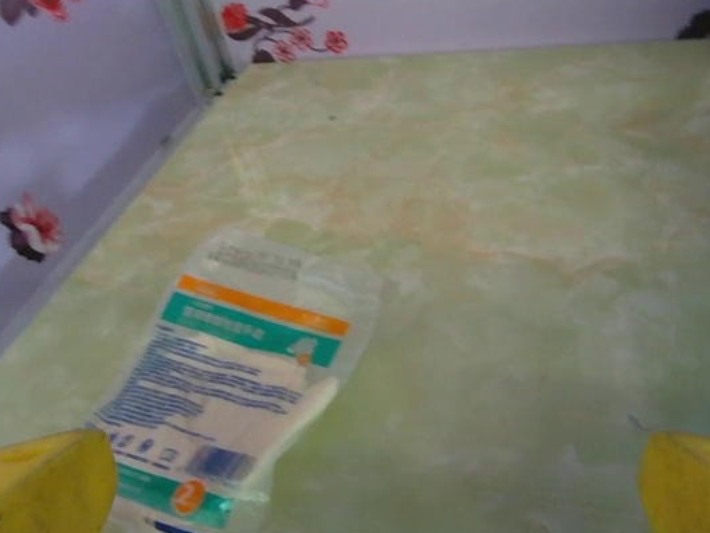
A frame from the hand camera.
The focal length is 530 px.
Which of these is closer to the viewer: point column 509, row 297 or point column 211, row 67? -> Point column 509, row 297.
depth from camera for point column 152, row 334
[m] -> 0.227 m.
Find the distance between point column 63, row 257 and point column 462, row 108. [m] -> 0.288 m.
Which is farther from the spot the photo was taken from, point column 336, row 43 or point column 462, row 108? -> Point column 336, row 43.
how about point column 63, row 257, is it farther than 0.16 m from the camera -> Yes.
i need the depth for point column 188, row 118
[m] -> 0.472 m.
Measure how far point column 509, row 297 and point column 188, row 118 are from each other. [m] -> 0.362 m.
